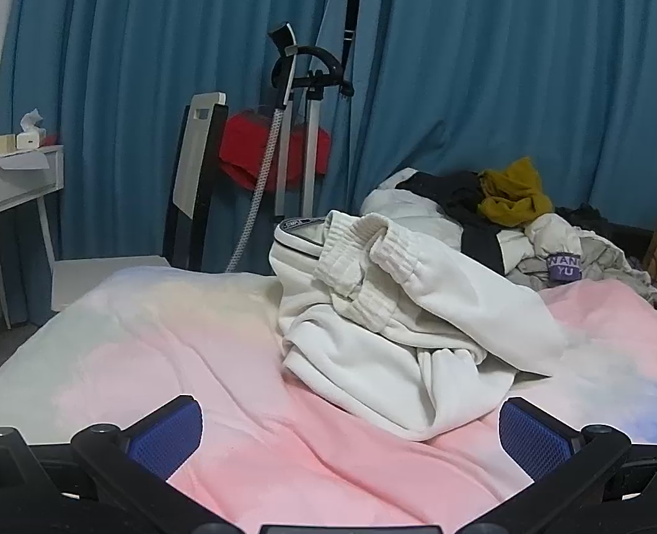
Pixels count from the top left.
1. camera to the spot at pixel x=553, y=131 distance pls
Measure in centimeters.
154.8cm
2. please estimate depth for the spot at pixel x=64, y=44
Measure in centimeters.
143.8cm
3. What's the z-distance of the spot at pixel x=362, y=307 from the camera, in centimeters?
45.5cm
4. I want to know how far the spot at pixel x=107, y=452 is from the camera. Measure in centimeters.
8.1cm
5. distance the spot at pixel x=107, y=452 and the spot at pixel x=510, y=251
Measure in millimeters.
1222mm
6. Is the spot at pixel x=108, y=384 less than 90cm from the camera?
Yes
